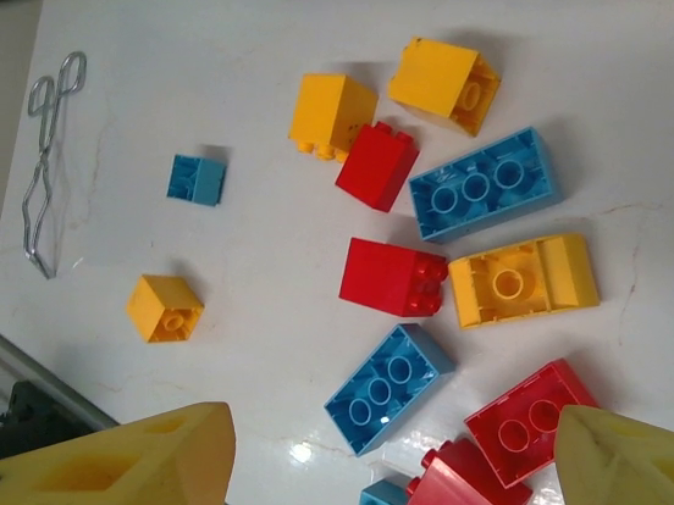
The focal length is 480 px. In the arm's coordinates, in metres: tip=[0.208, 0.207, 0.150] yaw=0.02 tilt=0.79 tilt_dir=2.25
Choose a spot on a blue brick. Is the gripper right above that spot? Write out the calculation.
Blue brick: pixel (388, 388)
Where the gripper would land: (545, 373)
Offset right in the picture: about -0.074 m
Offset up in the picture: about -0.012 m
Picture right, in the arm's axes = (cos(yaw), sin(yaw)) = (cos(0.02), sin(0.02)) = (1.000, 0.020)
Picture up, in the arm's axes = (-sin(yaw), cos(yaw)) = (-0.020, 1.000)
Move = offset right * picture right + offset up * picture up = -0.074 * (1.000, 0.020) + (-0.012) * (-0.020, 1.000) = (-0.074, -0.013) m
New position = tip + move = (0.208, 0.207) + (-0.074, -0.013) = (0.134, 0.194) m
Distance to move = sqrt((-0.074)^2 + (-0.013)^2) = 0.075 m
Lined up (within 0.02 m)? 0.075 >= 0.02, so no
